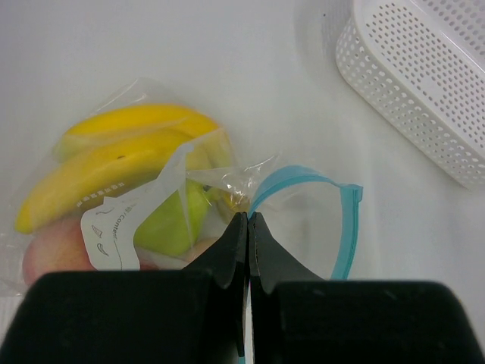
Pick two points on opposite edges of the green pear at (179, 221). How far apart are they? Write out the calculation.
True size ≈ 7.0 cm
Edge pixels: (151, 250), (209, 192)
Size in the image = √((209 − 151)² + (250 − 192)²) = 82 px
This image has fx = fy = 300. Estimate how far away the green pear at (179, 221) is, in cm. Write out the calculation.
Depth = focal length × true size / size in the image = 300 × 7.0 / 82 = 25.6 cm
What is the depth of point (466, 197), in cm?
41.2
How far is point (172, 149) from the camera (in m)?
0.258
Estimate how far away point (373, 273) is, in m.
0.356
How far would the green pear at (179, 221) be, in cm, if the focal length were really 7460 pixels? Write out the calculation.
Depth = focal length × true size / size in the image = 7460 × 7.0 / 82 = 636.8 cm
